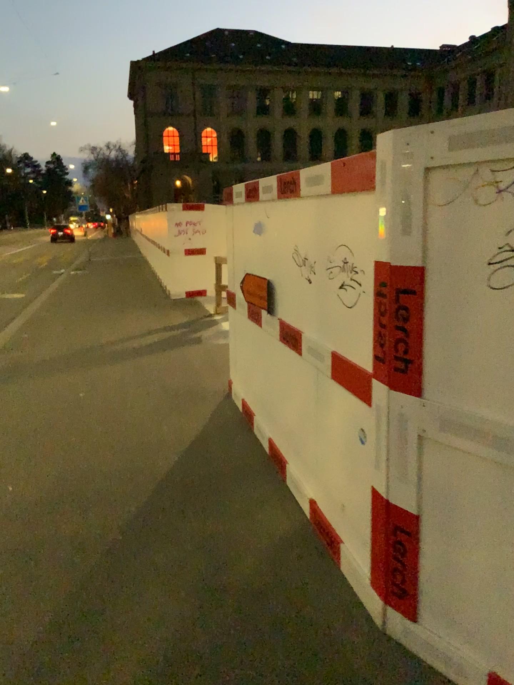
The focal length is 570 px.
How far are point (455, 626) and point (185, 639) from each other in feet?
3.77

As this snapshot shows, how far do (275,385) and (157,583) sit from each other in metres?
1.64

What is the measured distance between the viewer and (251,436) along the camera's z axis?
476 centimetres

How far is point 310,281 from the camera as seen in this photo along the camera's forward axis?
3.25 meters

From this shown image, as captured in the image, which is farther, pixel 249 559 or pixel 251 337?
pixel 251 337

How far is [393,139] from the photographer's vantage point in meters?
2.12

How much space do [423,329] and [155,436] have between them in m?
3.15

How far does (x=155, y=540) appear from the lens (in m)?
3.31

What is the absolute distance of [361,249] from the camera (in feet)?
8.39

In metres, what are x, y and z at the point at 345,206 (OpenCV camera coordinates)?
(0.42, -0.60, 2.69)

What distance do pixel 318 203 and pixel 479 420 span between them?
4.97 feet

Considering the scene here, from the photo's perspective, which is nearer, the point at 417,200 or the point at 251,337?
the point at 417,200

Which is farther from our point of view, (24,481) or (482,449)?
(24,481)

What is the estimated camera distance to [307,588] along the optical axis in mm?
2846

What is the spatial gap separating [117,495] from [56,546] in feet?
2.04

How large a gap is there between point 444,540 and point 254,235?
281 cm

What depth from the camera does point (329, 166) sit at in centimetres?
269

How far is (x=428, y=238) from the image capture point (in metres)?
2.09

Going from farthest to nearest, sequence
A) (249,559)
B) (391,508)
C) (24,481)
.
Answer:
1. (24,481)
2. (249,559)
3. (391,508)

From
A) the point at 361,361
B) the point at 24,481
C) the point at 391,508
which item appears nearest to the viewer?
the point at 391,508

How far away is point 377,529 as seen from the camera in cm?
249

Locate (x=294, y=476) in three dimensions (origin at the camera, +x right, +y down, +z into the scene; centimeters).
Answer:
(26, 94, 379)

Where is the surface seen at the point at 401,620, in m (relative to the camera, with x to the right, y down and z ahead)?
(0.63, 1.23, 2.46)
